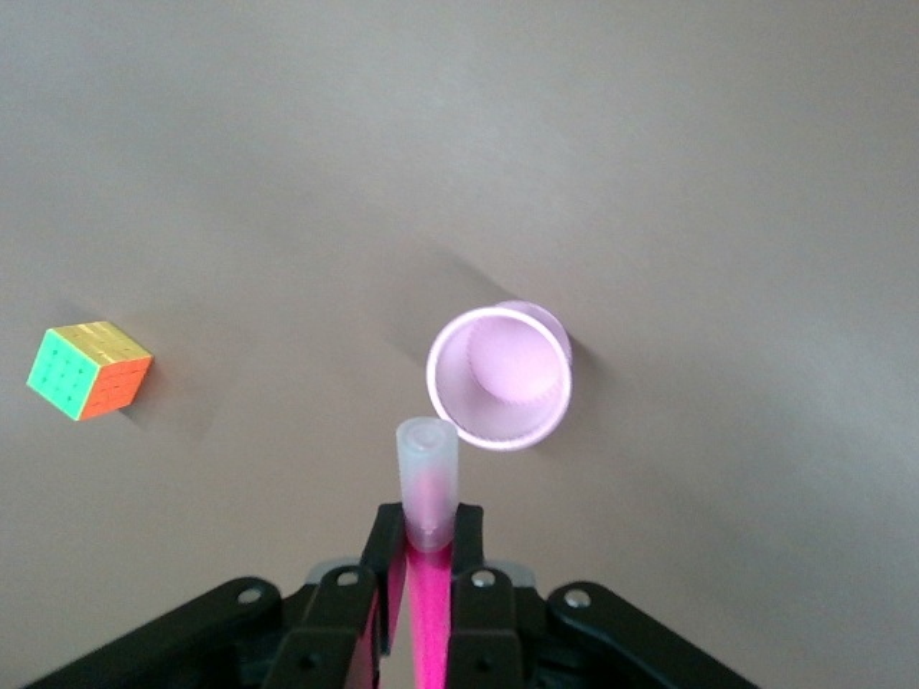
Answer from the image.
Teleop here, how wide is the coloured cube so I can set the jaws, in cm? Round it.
about 9 centimeters
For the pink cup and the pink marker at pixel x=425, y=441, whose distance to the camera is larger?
the pink cup
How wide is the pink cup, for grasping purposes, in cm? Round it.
about 9 centimeters
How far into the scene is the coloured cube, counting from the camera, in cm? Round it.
about 46 centimeters
